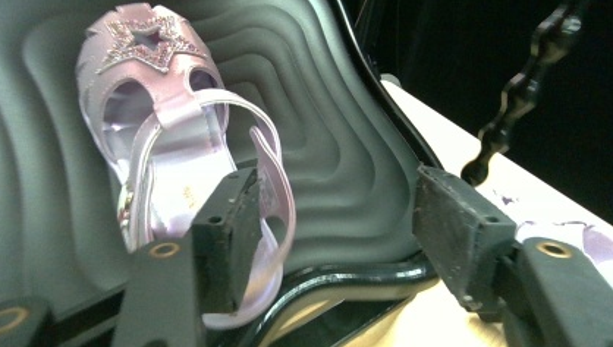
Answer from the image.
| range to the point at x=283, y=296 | 0.163 meters |
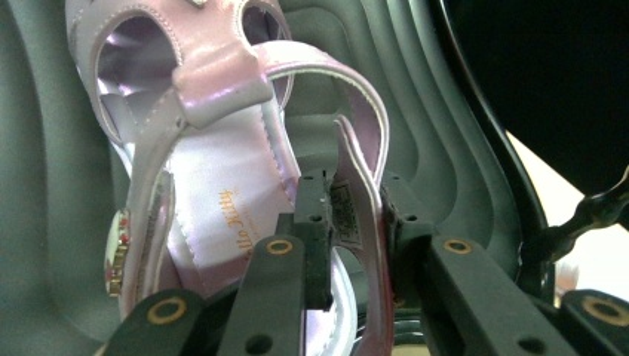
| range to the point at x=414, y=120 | 0.180 meters |
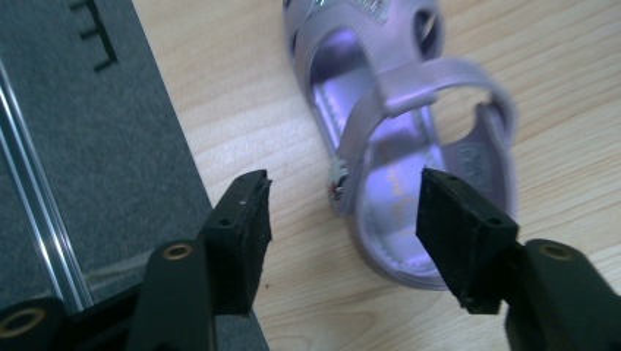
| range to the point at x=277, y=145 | 0.170 meters |
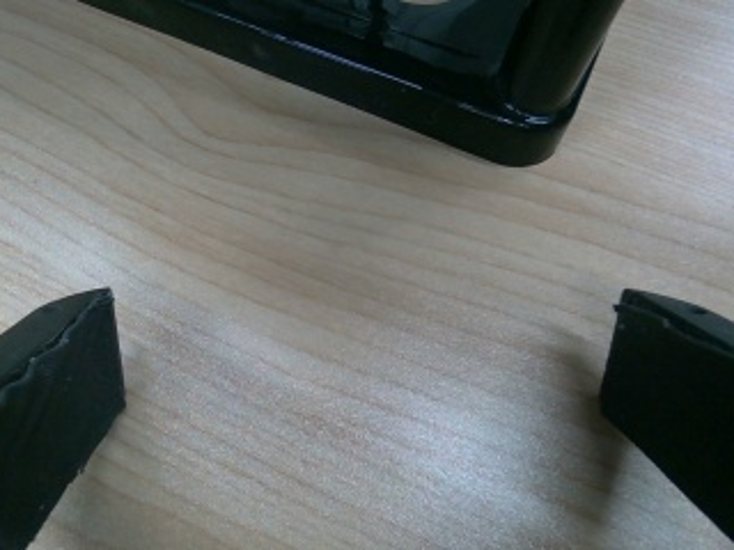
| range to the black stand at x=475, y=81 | 0.119 meters |
